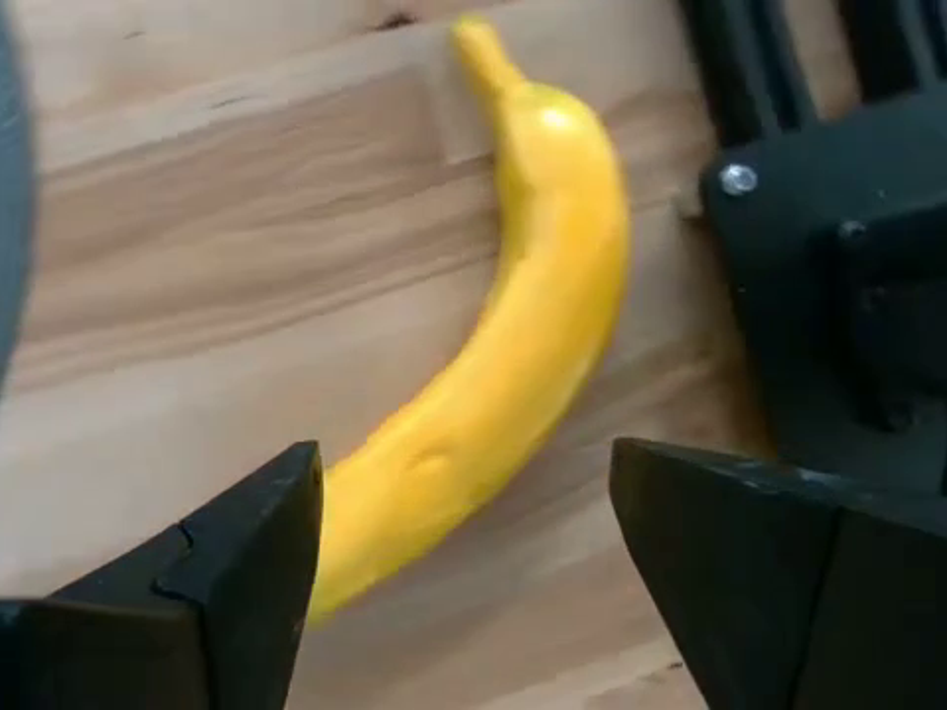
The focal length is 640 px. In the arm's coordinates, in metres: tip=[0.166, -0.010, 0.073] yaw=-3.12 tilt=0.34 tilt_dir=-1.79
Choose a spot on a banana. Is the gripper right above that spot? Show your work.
Banana: pixel (435, 462)
Spot straight below the gripper: (434, 422)
Gap right in the image ≈ 0.001 m
Gap up in the image ≈ -0.010 m
Image right, in the arm's axes = (cos(yaw), sin(yaw)) = (cos(-3.12), sin(-3.12)) = (-1.000, -0.022)
Image up, in the arm's axes = (-sin(yaw), cos(yaw)) = (0.022, -1.000)
Move = gap right × image right + gap up × image up = 0.001 × (-1.000, -0.022) + (-0.010) × (0.022, -1.000) = (-0.001, 0.010) m
New position = tip + move = (0.166, -0.010) + (-0.001, 0.010) = (0.165, 0.000) m
Length of the move = √((-0.001)² + 0.010²) = 0.010 m
Lined up (within 0.02 m)? 0.010 < 0.02, so yes
